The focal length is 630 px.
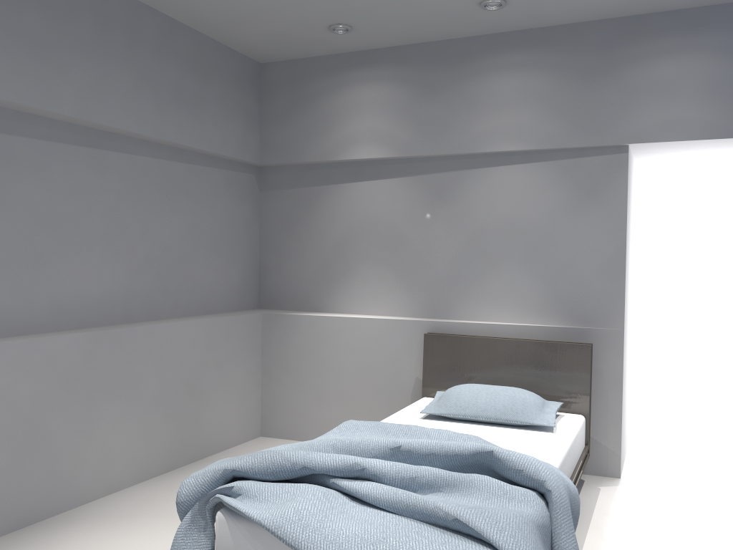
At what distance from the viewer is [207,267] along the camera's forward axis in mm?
4381

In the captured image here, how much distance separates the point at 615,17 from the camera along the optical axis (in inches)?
148

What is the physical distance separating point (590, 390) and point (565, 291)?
62 cm

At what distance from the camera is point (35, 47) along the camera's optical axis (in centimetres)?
301

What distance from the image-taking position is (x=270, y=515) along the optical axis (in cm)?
202

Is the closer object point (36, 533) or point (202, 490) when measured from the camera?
point (202, 490)

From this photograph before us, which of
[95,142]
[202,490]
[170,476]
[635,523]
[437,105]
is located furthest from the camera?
[437,105]

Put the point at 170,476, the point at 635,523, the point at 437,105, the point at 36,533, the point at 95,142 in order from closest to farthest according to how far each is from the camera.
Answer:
the point at 36,533 → the point at 635,523 → the point at 95,142 → the point at 170,476 → the point at 437,105

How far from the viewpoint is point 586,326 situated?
3893 millimetres

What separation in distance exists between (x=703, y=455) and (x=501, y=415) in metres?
1.91

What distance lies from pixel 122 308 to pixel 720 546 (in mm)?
3326

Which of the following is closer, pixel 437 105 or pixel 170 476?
pixel 170 476

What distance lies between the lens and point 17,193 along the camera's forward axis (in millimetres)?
3092

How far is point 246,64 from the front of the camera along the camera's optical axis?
4.58 metres

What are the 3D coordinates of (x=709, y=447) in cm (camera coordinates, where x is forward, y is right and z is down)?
(448, 242, 122)

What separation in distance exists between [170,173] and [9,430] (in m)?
1.79

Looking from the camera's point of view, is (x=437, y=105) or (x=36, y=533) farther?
(x=437, y=105)

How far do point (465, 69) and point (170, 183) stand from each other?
2.04 m

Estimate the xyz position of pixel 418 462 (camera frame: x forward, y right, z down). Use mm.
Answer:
(2492, 204, 738)

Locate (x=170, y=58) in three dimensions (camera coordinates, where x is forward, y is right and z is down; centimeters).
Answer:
(385, -119, -131)

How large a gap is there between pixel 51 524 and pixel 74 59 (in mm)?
2297

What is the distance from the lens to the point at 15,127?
10.1 feet

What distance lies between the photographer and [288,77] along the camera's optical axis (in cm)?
465
